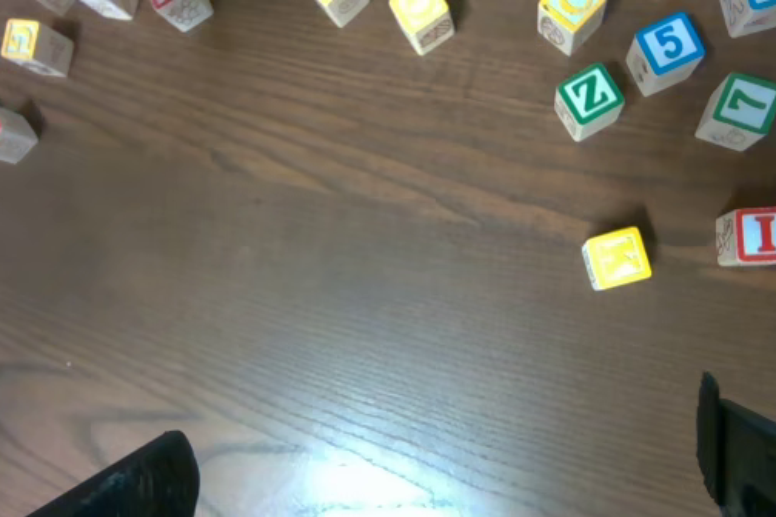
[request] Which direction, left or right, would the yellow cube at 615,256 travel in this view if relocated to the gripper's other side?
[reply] left
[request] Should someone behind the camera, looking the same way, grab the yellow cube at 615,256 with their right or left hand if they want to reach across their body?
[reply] left
